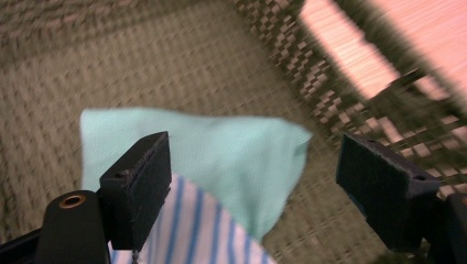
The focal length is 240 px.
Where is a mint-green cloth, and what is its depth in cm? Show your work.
Position in the image: (239, 155)
Opposite edges: (81, 124), (293, 186)
Apparent size = sqrt((293 - 81)**2 + (186 - 124)**2) = 221 px
Real size ~ 19.1 cm
Distance = focal length * real size / apparent size = 240 * 19.1 / 221 = 20.7 cm
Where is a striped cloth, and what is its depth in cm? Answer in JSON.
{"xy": [196, 235], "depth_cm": 18.3}
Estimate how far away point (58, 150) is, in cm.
19.9
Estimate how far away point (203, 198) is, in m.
0.193
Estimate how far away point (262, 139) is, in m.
0.208
